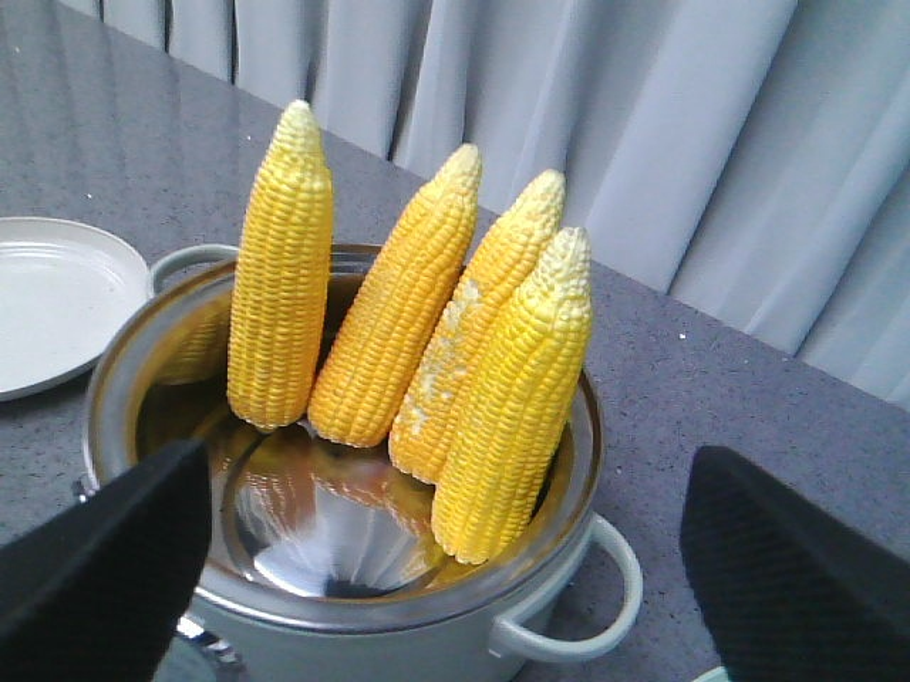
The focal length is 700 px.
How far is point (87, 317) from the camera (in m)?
0.527
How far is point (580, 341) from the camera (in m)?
0.313
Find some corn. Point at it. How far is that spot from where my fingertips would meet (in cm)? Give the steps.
Where the fingertips would meet: pixel (455, 494), depth ≈ 12.0 cm
Corn: pixel (386, 306), depth ≈ 38.6 cm
Forward = object depth - fingertip depth = 38.6 - 12.0 = 26.6 cm
Right of the fingertips ≈ -3.8 cm
Down from the fingertips ≈ -3.8 cm
Total distance = √(forward² + right² + down²) = √(26.6² + (-3.8)² + (-3.8)²) = 27.1 cm
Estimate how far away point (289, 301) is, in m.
0.360
